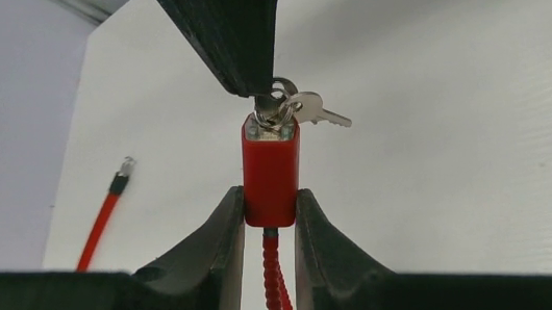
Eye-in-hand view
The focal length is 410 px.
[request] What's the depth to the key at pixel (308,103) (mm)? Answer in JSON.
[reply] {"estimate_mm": 129}
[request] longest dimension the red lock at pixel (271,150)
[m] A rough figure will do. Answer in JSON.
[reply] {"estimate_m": 0.03}
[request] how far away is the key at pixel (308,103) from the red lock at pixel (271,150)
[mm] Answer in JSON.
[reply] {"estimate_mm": 21}
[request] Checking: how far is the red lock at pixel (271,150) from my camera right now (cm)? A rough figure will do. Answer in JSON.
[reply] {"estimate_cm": 12}
